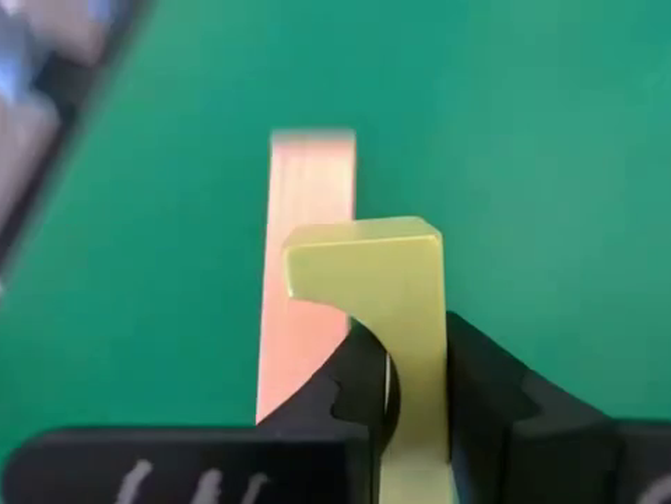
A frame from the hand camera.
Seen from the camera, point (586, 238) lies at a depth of 15.5 cm.
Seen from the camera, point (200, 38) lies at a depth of 18.8 cm.
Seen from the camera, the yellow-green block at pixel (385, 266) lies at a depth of 7.6 cm.
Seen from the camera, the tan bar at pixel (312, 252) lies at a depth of 7.5 cm.
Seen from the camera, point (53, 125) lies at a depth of 19.2 cm.
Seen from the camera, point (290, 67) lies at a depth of 18.0 cm.
